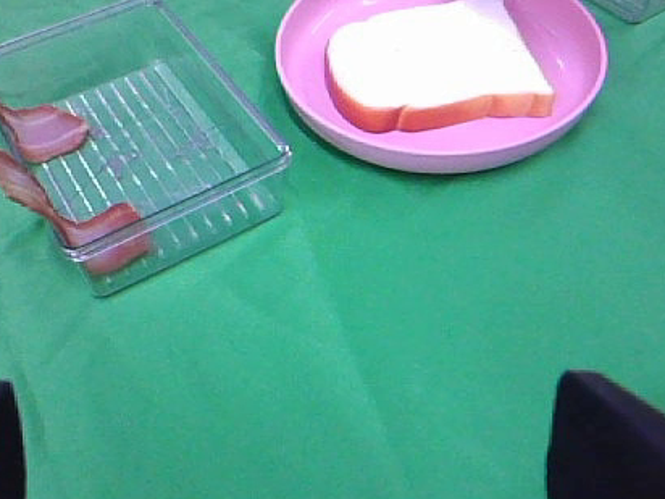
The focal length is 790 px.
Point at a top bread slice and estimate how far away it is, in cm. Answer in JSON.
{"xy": [417, 68], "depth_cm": 50.4}
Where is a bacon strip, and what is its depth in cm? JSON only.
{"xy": [47, 133], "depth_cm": 51.7}
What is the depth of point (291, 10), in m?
0.54
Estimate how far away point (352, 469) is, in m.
0.37
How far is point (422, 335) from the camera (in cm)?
41.0
